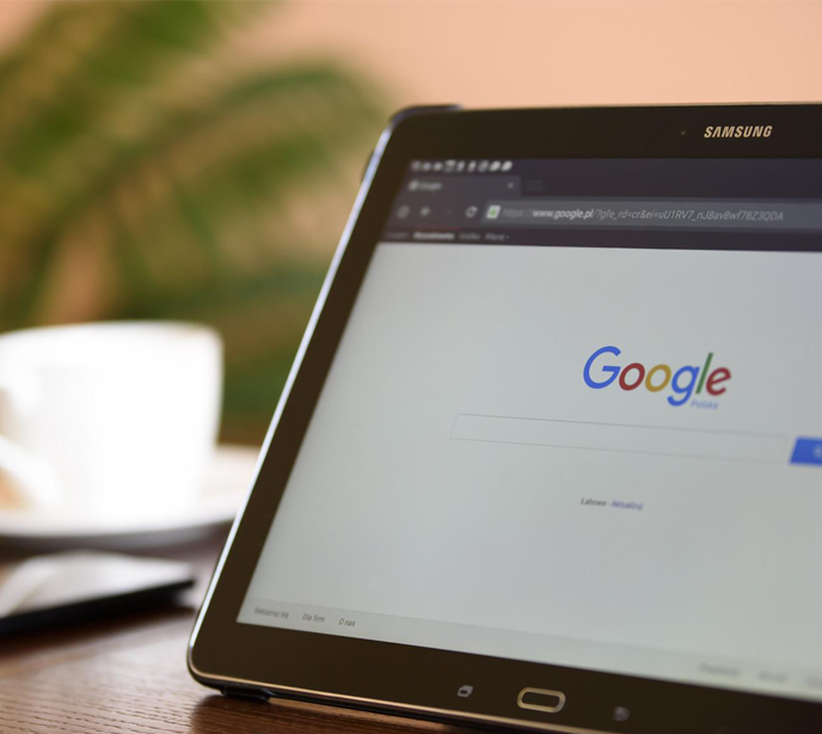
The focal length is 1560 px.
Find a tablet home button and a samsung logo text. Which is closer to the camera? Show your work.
Tablet home button: at (541, 699), depth ≈ 43.8 cm
Samsung logo text: at (738, 130), depth ≈ 49.2 cm
Compare the depths: 43.8 < 49.2
Answer: tablet home button
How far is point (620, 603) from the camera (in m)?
0.443
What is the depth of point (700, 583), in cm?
43.8
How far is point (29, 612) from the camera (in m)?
0.571
